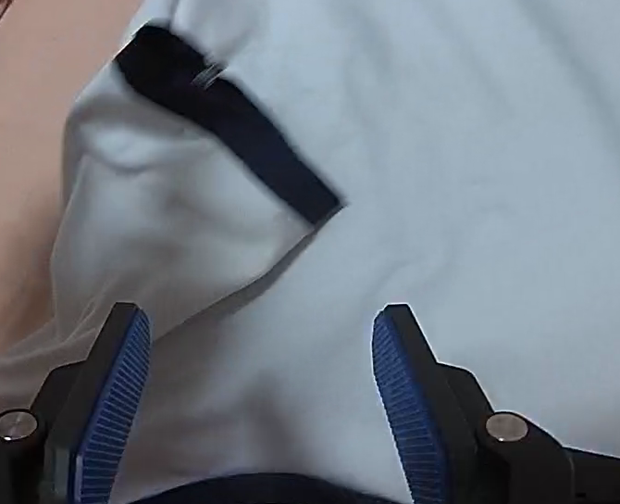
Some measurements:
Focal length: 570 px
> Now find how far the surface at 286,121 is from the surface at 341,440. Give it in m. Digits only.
0.126
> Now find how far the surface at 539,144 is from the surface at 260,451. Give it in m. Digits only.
0.153
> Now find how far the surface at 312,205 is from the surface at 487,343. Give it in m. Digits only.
0.080
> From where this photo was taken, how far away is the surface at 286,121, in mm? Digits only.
228
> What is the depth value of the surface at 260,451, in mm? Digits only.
194
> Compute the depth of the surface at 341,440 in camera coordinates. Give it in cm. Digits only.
18.9
